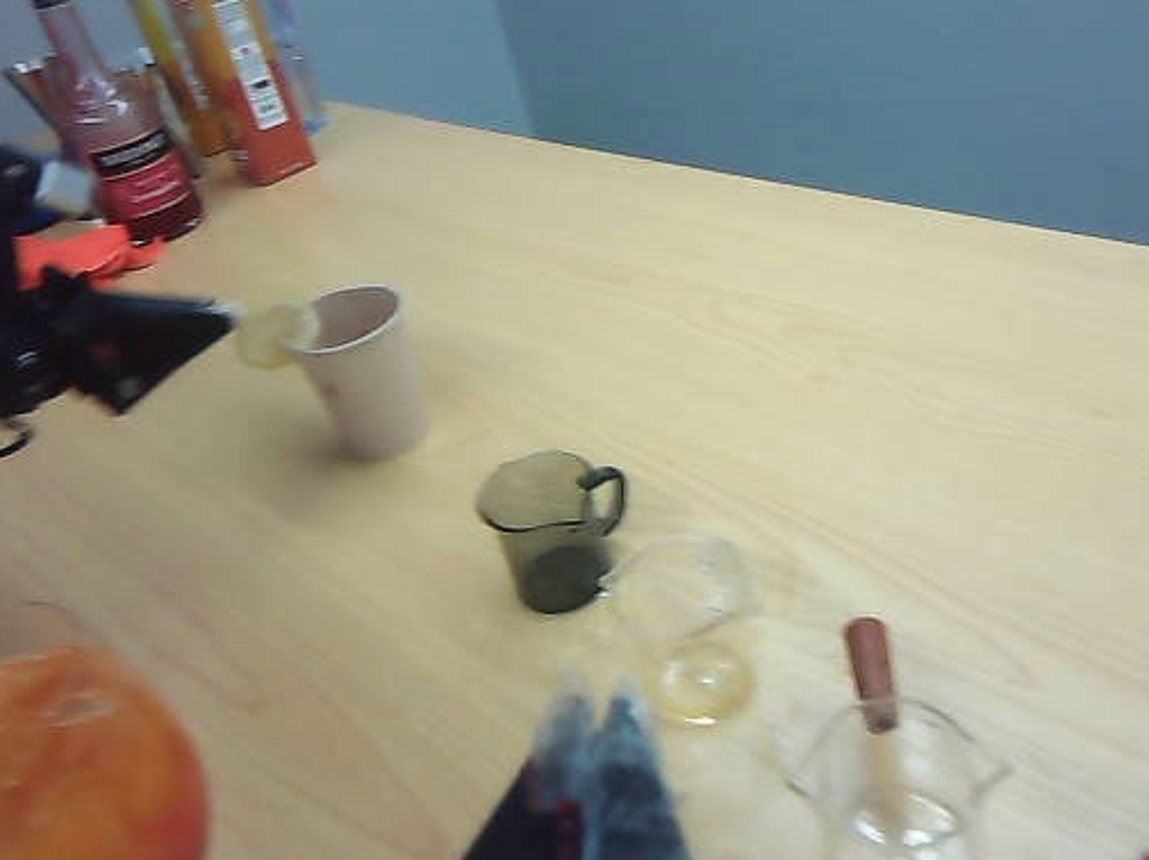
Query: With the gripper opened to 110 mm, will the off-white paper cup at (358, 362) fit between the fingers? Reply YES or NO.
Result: YES
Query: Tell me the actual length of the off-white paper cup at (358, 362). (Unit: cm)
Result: My estimate is 11.0 cm.
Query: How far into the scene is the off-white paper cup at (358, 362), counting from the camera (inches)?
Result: Its depth is about 23.7 in.
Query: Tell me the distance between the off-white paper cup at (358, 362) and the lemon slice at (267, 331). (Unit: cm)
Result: My estimate is 5.8 cm.
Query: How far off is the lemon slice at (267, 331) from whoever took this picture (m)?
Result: I'd estimate 0.609 m.
